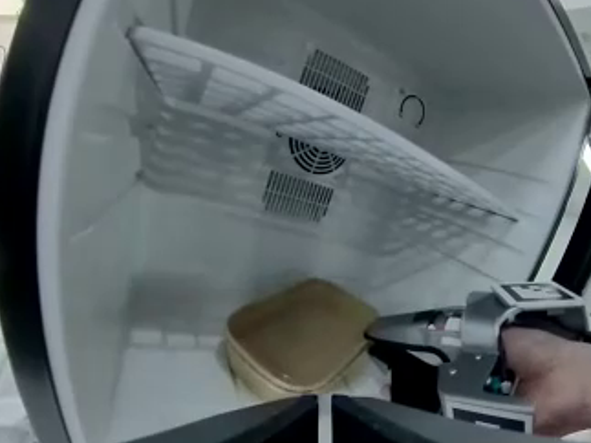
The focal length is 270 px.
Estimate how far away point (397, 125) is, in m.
0.351
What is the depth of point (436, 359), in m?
0.226
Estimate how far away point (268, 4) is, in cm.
22.3
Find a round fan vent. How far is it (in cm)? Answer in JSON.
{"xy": [311, 160], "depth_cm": 31.0}
